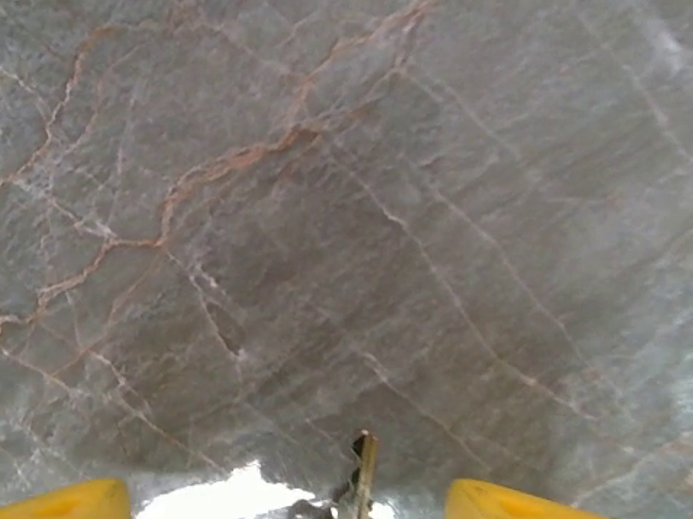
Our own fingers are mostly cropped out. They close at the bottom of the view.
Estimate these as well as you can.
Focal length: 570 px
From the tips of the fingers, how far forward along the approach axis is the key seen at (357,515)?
0.5 centimetres
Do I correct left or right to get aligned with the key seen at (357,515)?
right
